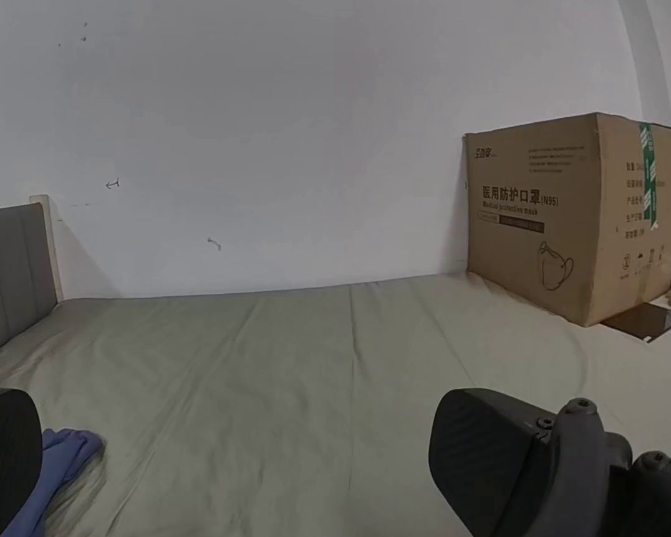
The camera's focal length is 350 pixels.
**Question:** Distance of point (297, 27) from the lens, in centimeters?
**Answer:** Roughly 97.8 centimeters.

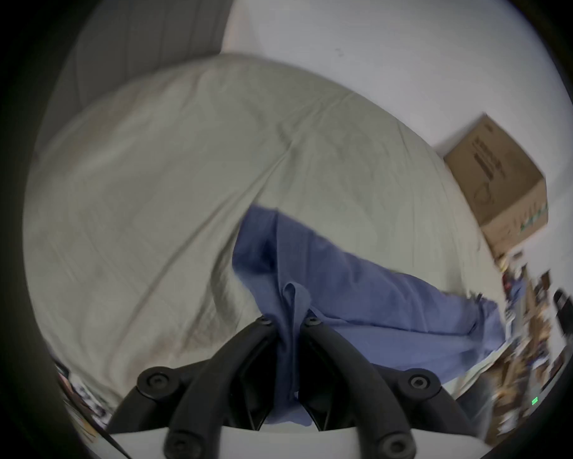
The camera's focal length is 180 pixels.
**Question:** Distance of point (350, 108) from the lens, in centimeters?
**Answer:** Roughly 50.4 centimeters.

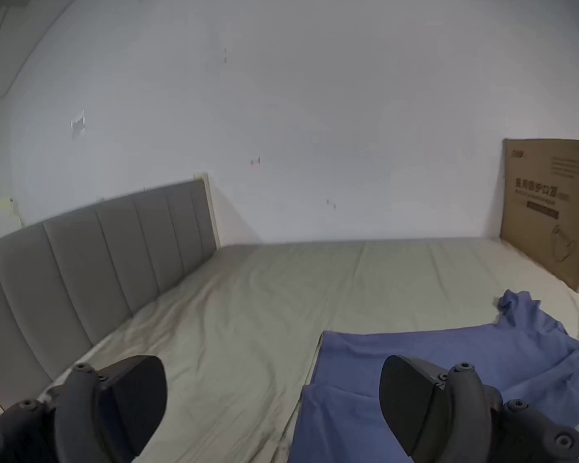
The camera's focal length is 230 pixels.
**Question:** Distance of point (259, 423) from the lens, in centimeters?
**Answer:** Roughly 26.9 centimeters.

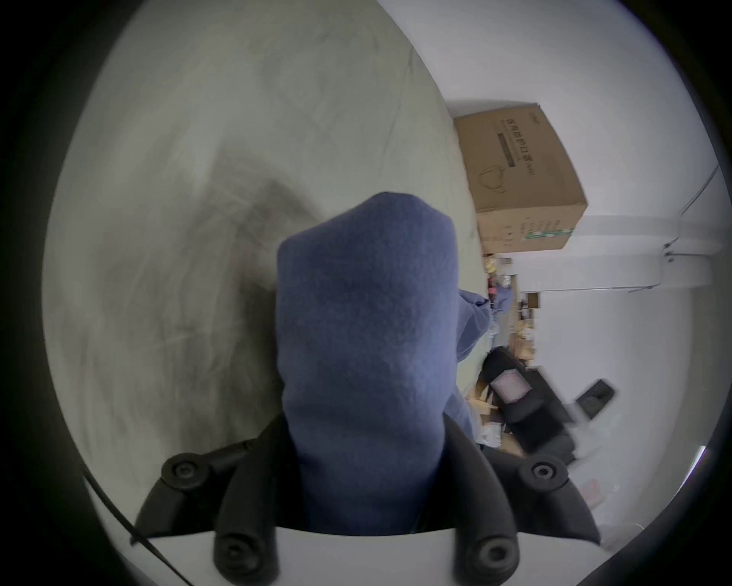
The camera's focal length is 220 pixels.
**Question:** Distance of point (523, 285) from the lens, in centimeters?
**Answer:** Roughly 243.9 centimeters.

